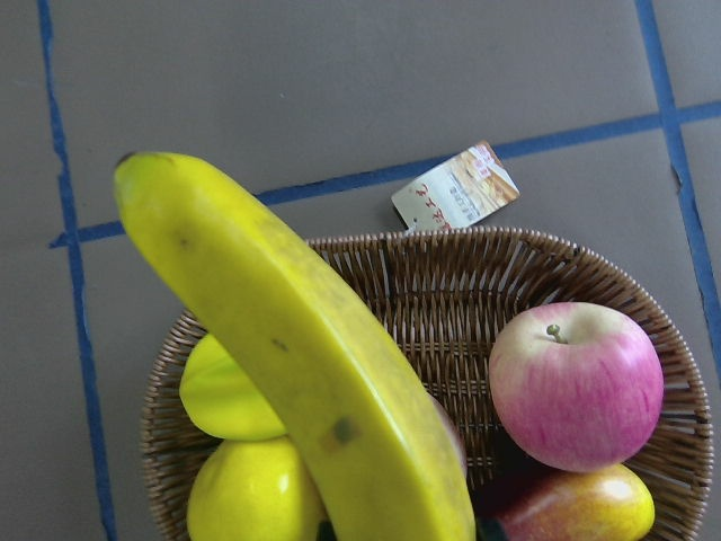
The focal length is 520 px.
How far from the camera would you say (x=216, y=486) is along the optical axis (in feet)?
0.872

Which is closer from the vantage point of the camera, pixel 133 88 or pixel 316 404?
pixel 316 404

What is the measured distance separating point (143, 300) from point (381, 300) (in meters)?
0.164

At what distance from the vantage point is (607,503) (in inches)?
10.31

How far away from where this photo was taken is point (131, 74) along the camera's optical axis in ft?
1.202

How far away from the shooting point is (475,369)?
32.1 centimetres

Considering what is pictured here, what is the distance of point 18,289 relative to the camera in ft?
1.201

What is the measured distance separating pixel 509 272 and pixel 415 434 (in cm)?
21.2

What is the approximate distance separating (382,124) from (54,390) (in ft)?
0.949

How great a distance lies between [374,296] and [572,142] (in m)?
0.160

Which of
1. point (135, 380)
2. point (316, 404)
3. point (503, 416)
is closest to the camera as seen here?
point (316, 404)

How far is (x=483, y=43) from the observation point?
1.121 feet

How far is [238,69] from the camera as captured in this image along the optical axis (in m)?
0.358

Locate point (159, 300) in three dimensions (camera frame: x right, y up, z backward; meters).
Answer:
(-0.138, -0.022, -0.355)

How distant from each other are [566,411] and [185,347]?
211 mm

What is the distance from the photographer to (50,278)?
0.364m

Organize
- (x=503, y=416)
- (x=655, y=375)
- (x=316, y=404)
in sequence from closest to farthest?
(x=316, y=404) < (x=655, y=375) < (x=503, y=416)

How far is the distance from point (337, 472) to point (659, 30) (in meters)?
0.351

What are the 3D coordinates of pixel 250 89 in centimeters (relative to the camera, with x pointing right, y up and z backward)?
(-7.6, 12.3, -35.7)

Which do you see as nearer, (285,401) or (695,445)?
(285,401)

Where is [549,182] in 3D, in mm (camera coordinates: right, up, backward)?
(120, 55, -333)

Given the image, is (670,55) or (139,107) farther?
(139,107)

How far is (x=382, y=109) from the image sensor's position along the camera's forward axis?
13.64 inches
